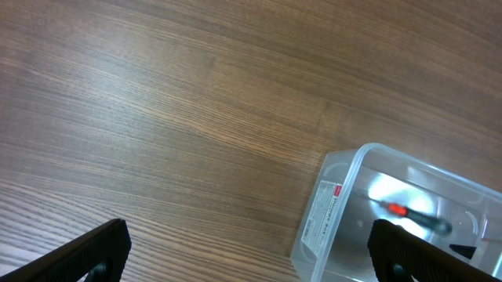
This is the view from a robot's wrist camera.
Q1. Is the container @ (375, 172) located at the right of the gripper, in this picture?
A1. yes

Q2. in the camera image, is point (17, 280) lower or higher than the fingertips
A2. lower

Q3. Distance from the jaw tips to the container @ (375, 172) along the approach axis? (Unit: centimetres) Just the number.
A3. 23.8

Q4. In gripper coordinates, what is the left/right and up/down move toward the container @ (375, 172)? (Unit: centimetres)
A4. 17.8 to the right; 12.7 down

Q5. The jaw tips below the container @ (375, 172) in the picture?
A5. yes

